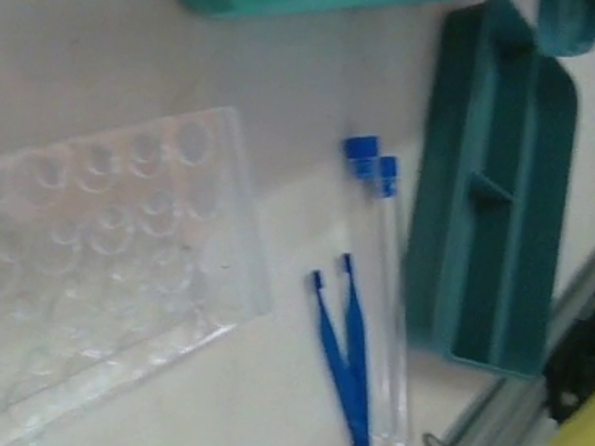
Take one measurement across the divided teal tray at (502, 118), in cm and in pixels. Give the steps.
Actual size ≈ 21.7 cm
Opposite edges: (467, 364), (516, 9)
Size in pixels = √((516 − 467)² + (364 − 9)²) = 358 px
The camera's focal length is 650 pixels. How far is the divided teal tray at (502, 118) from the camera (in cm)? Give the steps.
Depth = focal length × actual size ÷ size in pixels = 650 × 21.7 ÷ 358 = 39.4 cm
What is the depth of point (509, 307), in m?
0.442
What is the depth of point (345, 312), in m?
0.322
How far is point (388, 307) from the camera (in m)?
0.348
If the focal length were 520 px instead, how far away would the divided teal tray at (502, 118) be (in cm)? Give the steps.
Depth = focal length × actual size ÷ size in pixels = 520 × 21.7 ÷ 358 = 31.5 cm
